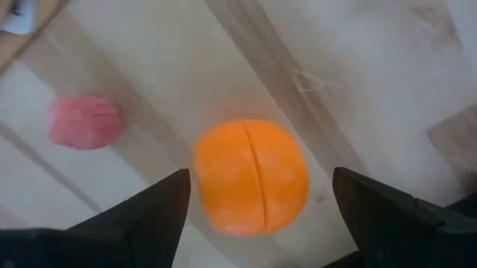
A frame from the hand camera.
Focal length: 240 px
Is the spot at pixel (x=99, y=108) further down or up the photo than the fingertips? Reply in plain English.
In the photo, the spot at pixel (x=99, y=108) appears further up.
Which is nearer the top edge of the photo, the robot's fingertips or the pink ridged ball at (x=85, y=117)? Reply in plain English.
The pink ridged ball at (x=85, y=117) is closer to the top edge than the robot's fingertips.
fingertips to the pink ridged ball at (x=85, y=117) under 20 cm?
Yes.
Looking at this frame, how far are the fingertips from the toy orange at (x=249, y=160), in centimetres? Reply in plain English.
The gap between the jaw tips and the toy orange at (x=249, y=160) is about 2 cm.
